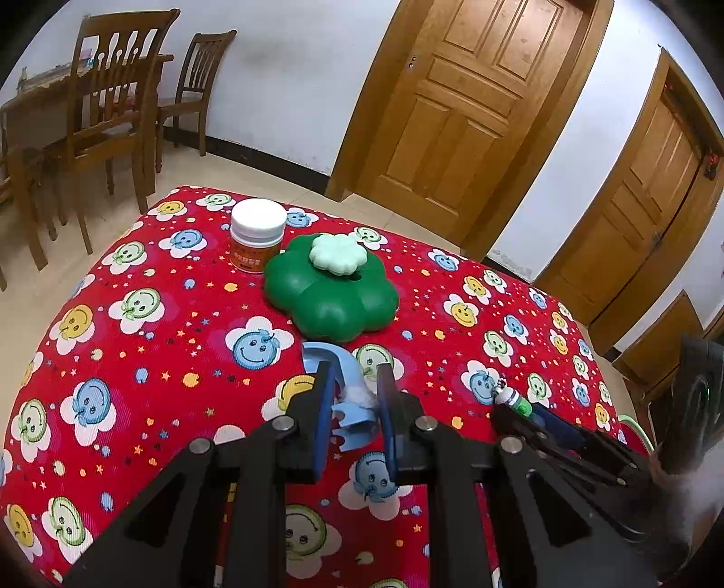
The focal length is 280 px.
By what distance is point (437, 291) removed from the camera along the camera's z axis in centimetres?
24.8

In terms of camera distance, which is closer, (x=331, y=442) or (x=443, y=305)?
(x=331, y=442)

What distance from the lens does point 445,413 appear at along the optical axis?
0.528 feet

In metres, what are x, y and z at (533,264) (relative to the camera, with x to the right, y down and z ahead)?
(1.008, -0.201, 1.372)

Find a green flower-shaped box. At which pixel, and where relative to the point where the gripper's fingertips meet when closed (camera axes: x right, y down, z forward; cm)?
(331, 299), offset (-1.7, -3.5, 3.9)

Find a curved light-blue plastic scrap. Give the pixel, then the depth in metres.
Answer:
(347, 367), 0.130 metres

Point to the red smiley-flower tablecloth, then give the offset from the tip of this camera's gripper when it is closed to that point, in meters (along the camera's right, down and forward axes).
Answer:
(150, 362), offset (-0.115, 0.000, -0.012)

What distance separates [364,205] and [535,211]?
1001mm

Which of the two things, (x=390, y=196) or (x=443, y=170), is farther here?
(x=390, y=196)

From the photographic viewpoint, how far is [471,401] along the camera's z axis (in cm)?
17.3

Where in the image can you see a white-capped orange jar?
(258, 235)

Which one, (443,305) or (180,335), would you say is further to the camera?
(443,305)

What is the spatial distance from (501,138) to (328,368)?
162.4 centimetres

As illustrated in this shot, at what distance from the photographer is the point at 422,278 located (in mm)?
255

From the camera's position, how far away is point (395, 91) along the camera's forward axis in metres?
1.236

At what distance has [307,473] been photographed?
0.208ft

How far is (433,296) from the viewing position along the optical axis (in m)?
0.242

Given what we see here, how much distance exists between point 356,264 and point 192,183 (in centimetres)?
154.2

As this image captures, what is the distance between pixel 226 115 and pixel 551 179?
6.370 feet

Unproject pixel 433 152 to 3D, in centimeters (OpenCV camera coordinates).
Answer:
(42.5, -84.0, 139.4)

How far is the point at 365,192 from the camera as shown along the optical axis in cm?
167.7
